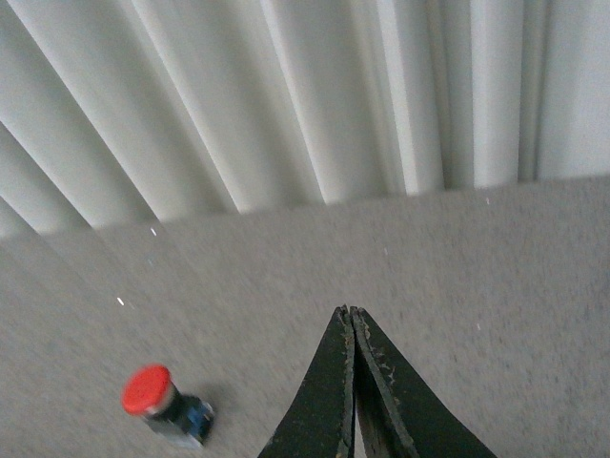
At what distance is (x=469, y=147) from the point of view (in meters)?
0.461

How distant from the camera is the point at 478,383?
0.285 m

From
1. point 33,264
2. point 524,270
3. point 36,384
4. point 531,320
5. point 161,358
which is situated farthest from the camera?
point 33,264

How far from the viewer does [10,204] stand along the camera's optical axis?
2.199 ft

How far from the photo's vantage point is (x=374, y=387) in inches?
2.80

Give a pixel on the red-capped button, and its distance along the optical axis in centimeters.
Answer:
[163, 405], 27.4 centimeters

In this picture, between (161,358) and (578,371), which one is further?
(161,358)

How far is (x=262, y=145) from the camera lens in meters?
0.526

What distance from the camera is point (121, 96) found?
517 mm

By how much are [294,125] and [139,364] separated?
33.2 centimetres

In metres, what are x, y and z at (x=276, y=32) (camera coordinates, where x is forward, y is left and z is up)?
(0.392, 0.030, 0.208)

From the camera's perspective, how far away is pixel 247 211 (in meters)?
0.572

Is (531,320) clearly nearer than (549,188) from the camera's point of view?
Yes

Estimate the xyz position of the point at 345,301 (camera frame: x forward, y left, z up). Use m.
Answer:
(0.385, -0.040, -0.068)

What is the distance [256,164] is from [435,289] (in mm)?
301

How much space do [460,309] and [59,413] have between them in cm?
41.4

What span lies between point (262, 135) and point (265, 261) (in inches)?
6.90

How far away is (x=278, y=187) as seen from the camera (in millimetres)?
567
